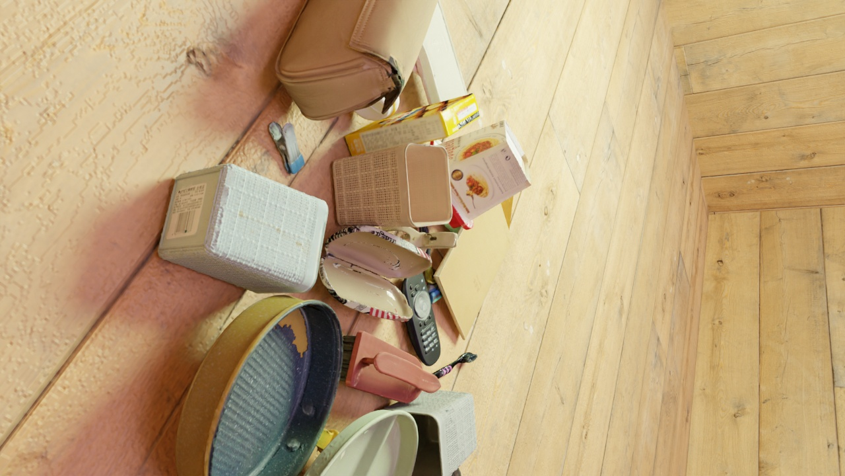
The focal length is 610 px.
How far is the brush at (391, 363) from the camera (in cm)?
72.3
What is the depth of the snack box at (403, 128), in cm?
71.5
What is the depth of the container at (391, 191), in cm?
69.9
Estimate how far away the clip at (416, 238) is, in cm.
77.8
